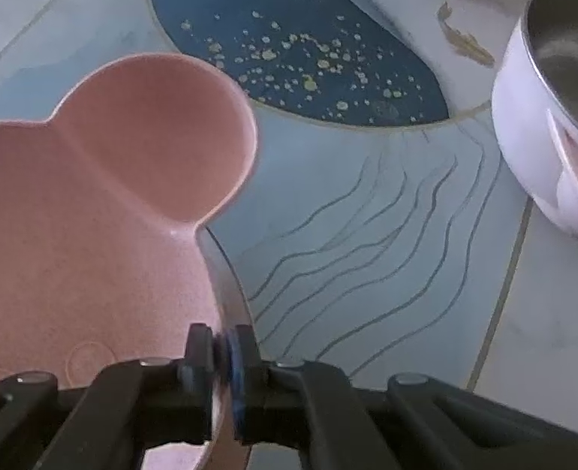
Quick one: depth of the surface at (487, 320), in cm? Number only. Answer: 23.5
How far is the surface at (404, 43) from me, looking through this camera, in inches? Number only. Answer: 11.8
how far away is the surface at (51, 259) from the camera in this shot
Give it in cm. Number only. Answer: 18.3
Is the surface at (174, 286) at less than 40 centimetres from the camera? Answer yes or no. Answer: yes
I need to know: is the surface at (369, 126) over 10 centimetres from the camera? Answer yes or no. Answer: yes
